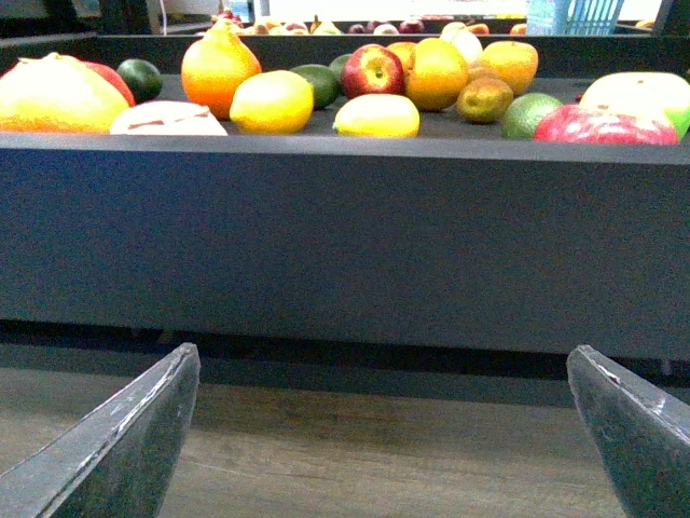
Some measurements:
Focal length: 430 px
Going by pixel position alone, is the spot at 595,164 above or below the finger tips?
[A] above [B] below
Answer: A
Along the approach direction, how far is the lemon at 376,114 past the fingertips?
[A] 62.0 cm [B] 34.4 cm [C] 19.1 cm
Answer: B
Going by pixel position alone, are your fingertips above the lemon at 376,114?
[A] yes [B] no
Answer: B
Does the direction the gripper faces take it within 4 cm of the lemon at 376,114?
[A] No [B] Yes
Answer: B
